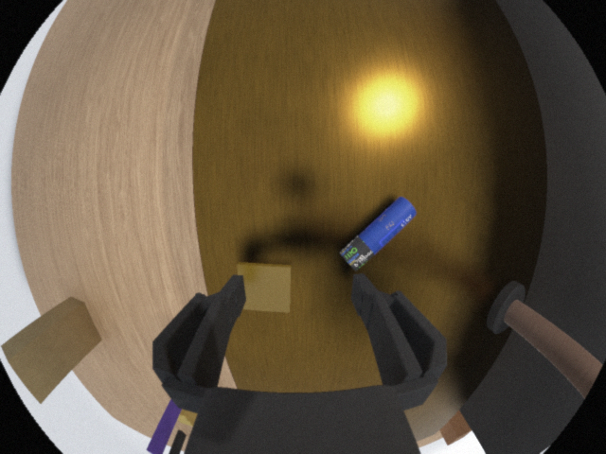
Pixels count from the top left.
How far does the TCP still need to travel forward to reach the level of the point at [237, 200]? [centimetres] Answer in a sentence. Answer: Looking down the gripper's axis, the fingertips are behind the point at [237, 200] by 2.3 centimetres.
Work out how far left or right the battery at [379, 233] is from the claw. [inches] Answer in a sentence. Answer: The lateral shift required before the jaws line up with the battery at [379, 233] is 2.5 inches right.
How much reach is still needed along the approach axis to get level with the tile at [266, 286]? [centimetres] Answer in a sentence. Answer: The tile at [266, 286] lies ahead of the gripper tips, along the gripper axis, by 1.6 centimetres.
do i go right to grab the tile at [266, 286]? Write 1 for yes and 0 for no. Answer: 0
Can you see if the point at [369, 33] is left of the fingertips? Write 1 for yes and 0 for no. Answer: 0
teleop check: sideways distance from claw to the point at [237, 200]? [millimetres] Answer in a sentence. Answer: The horizontal offset in the image from the tool tip to the point at [237, 200] is 51 millimetres left.
